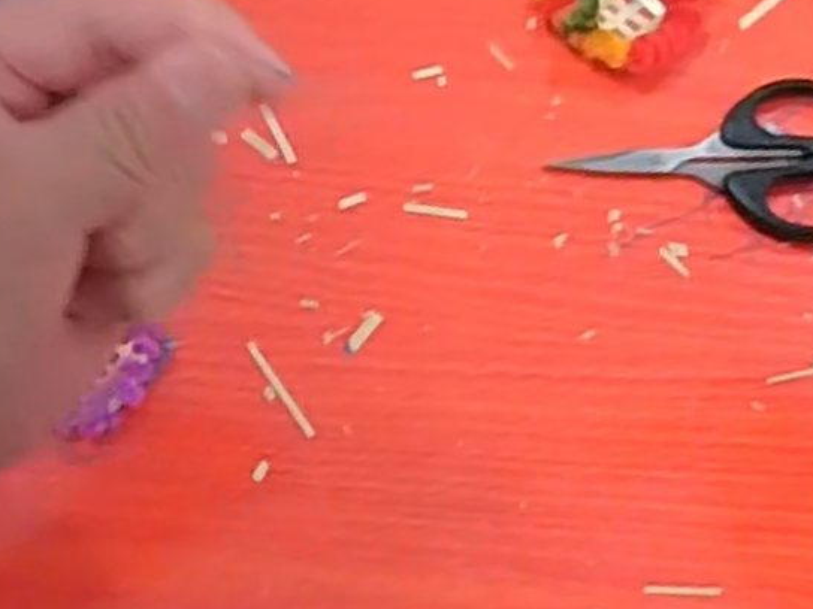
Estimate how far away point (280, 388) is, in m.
0.387
